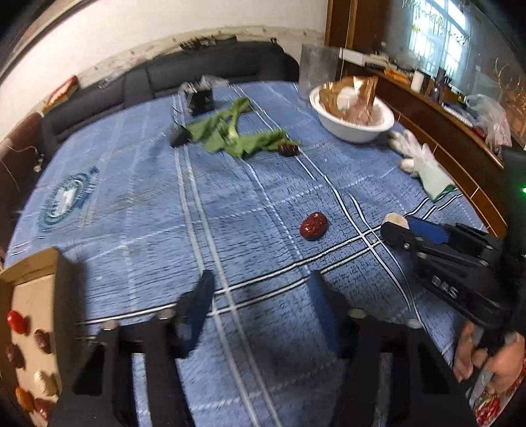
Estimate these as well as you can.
Input: the red date at (315, 224) broader than 1 centimetre
Return a boolean.
Output: True
Input: Say the depth of the red date at (315, 224). [cm] Number only.
Output: 17.6
